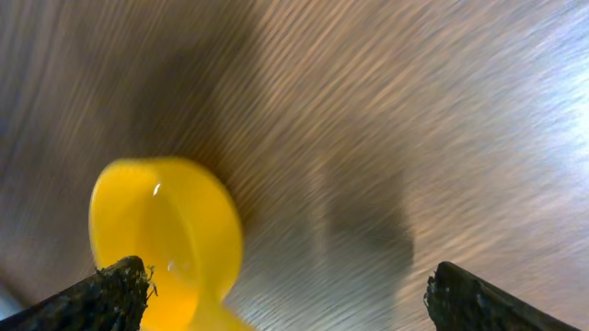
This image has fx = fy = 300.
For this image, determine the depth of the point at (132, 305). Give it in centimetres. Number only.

8.7

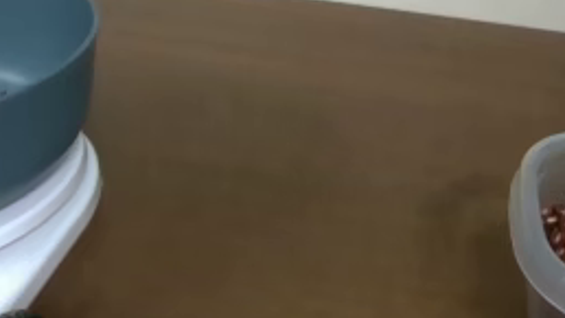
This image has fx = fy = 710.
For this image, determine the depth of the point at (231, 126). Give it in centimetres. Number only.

45.8

